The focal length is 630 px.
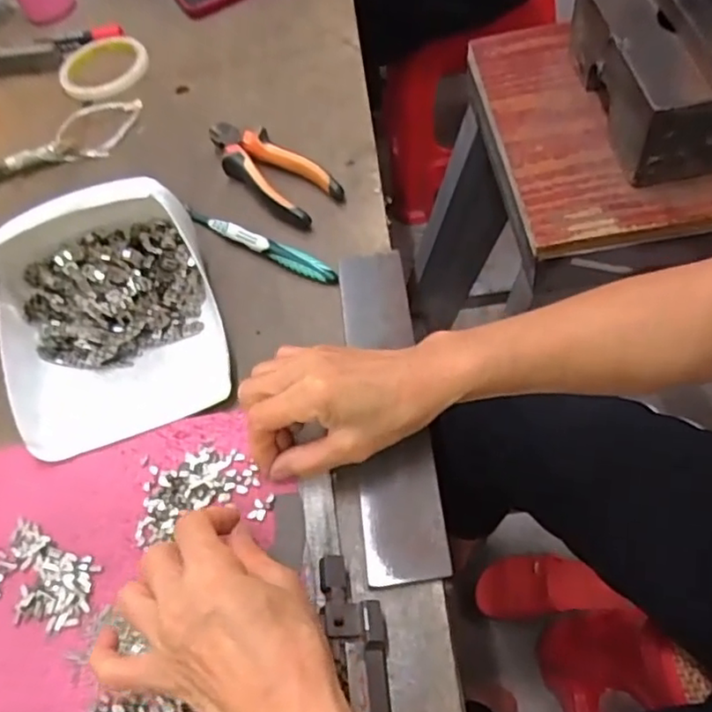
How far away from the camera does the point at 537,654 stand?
0.959 metres

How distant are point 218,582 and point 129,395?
0.675 feet

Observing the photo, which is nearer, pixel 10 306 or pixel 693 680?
pixel 10 306

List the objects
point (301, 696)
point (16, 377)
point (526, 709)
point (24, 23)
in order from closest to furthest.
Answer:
1. point (301, 696)
2. point (16, 377)
3. point (24, 23)
4. point (526, 709)

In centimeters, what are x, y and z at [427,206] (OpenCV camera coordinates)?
(16.5, -34.3, 144.1)

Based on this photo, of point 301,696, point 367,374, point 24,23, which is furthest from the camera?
point 24,23

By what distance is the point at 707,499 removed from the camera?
21.33 inches

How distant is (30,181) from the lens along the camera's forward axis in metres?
0.611

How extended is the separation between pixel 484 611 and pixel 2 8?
106.0 centimetres

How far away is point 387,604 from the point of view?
366 millimetres

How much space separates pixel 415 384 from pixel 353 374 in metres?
0.037

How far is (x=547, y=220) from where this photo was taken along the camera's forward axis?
53.6 centimetres

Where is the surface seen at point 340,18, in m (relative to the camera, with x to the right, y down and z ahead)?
(-0.016, -0.360, 0.669)

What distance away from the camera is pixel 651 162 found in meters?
0.517

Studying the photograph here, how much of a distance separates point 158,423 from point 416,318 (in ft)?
2.379

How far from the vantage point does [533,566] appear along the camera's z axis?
981 mm

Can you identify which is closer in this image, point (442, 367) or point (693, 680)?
point (442, 367)

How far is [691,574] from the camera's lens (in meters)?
0.532

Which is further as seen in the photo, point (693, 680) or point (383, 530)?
point (693, 680)

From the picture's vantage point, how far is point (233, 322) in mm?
484

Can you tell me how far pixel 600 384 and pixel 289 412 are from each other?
0.655 ft

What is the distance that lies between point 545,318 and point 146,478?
279mm

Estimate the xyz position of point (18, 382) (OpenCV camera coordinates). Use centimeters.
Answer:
(-23.7, 1.9, 44.0)
